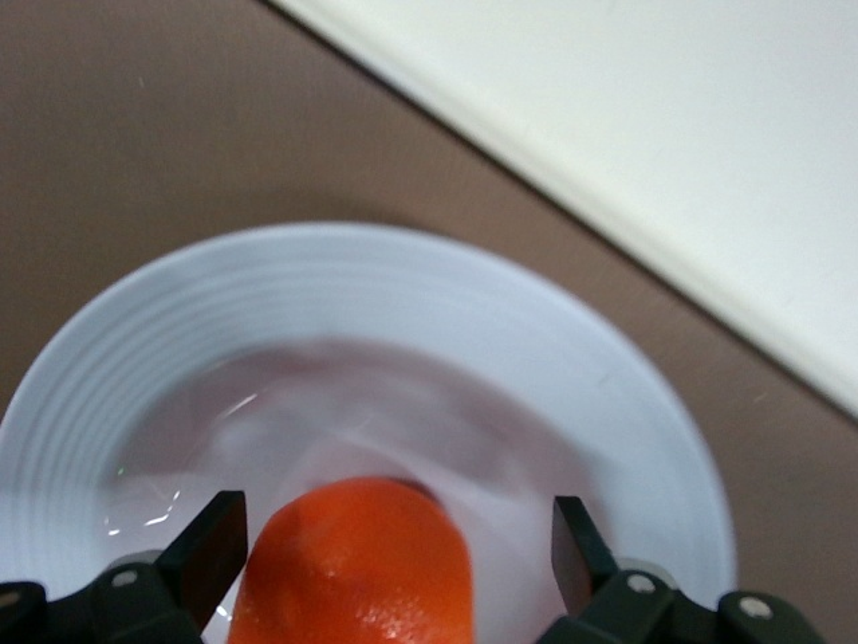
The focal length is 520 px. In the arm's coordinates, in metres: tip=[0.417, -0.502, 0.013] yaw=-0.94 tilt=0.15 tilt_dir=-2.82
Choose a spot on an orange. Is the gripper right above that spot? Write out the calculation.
Orange: pixel (355, 562)
Going straight down, the gripper lands at: (400, 524)
Error right in the image ≈ -0.007 m
Error up in the image ≈ 0.010 m (measured parallel to the ground, though from here the point appears below the landing spot)
Image right, in the arm's axes = (cos(yaw), sin(yaw)) = (cos(-0.94), sin(-0.94)) = (0.590, -0.808)
Image up, in the arm's axes = (-sin(yaw), cos(yaw)) = (0.808, 0.590)
Move = error right × image right + error up × image up = -0.007 × (0.590, -0.808) + 0.010 × (0.808, 0.590) = (0.004, 0.012) m
New position = tip + move = (0.417, -0.502) + (0.004, 0.012) = (0.421, -0.490) m
Distance to move = √(0.004² + 0.012²) = 0.013 m
Lined up (within 0.02 m)? 0.013 < 0.02, so yes
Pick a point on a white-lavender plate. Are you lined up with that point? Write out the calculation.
White-lavender plate: pixel (402, 287)
Going straight down, the gripper lands at: (400, 524)
Error right in the image ≈ 0.004 m
Error up in the image ≈ 0.076 m
Image right, in the arm's axes = (cos(yaw), sin(yaw)) = (cos(-0.94), sin(-0.94)) = (0.590, -0.808)
Image up, in the arm's axes = (-sin(yaw), cos(yaw)) = (0.808, 0.590)
Move = error right × image right + error up × image up = 0.004 × (0.590, -0.808) + 0.076 × (0.808, 0.590) = (0.064, 0.042) m
New position = tip + move = (0.417, -0.502) + (0.064, 0.042) = (0.481, -0.460) m
Distance to move = √(0.064² + 0.042²) = 0.077 m
Lined up (within 0.02 m)? 0.077 ≥ 0.02, so no
